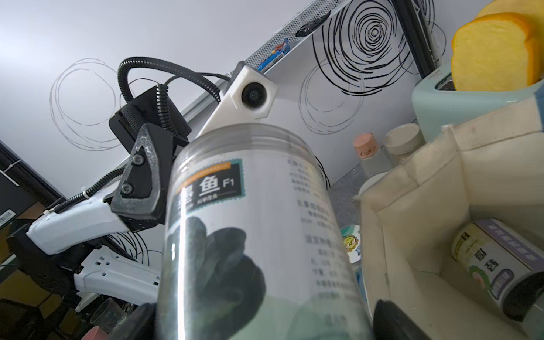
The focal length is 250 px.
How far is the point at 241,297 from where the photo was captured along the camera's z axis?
2.71 inches

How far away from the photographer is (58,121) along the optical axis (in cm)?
59.8

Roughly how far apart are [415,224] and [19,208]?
884mm

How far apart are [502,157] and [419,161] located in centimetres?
7.1

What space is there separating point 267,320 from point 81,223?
37.6 centimetres

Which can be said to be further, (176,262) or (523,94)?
(523,94)

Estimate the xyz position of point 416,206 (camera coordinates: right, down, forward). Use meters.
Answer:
(0.160, 0.037, 0.277)

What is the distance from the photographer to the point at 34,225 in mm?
352

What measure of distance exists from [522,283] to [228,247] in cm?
33.3

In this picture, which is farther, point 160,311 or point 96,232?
point 96,232

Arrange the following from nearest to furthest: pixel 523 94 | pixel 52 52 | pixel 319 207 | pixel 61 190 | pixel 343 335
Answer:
pixel 343 335, pixel 319 207, pixel 523 94, pixel 52 52, pixel 61 190

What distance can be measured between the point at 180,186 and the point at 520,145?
0.930 ft

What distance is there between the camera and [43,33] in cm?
54.7

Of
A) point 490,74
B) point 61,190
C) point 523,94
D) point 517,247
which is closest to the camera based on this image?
point 517,247

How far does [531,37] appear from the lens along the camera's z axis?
30.8 cm

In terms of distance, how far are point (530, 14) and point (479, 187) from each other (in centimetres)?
21.7

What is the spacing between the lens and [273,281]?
0.072 meters

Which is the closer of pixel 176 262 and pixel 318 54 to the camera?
pixel 176 262

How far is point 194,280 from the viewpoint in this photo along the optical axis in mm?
76

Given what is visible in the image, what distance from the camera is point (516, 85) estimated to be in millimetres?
336

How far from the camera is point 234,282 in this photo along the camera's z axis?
0.234 ft

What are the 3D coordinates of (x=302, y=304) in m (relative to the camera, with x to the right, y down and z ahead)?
(0.009, 0.035, 0.069)

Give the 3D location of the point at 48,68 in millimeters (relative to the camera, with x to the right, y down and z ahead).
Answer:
(-518, -218, 565)
